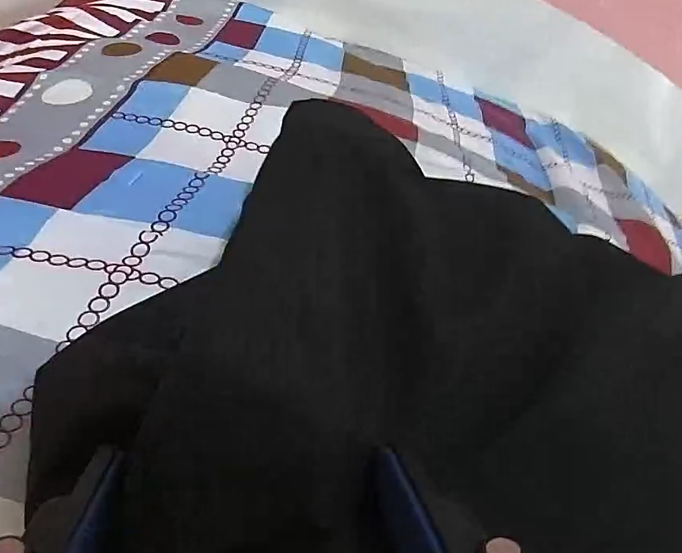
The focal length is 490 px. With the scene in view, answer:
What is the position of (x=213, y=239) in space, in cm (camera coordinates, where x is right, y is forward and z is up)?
(-5.8, 22.0, 1.7)

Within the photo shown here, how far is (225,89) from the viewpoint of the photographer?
1.044 ft

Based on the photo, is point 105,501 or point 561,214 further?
point 561,214

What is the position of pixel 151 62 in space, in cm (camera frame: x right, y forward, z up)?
(-13.2, 31.9, 16.3)

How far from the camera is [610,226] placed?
42.5 cm

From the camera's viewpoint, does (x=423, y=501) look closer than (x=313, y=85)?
Yes

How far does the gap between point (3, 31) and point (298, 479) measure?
409 millimetres

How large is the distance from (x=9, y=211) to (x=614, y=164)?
0.611m

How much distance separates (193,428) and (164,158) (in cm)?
19.8

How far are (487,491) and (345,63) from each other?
43.3cm

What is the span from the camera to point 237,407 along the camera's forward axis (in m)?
0.102

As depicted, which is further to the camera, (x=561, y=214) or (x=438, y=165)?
(x=561, y=214)

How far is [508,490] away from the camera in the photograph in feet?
0.399

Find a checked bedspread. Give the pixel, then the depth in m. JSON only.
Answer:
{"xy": [35, 226], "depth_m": 0.183}

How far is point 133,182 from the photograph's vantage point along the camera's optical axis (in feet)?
0.757

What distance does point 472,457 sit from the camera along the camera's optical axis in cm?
12.6

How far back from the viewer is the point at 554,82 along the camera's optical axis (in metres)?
0.525

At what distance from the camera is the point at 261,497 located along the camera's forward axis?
95 millimetres

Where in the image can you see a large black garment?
[455,352]
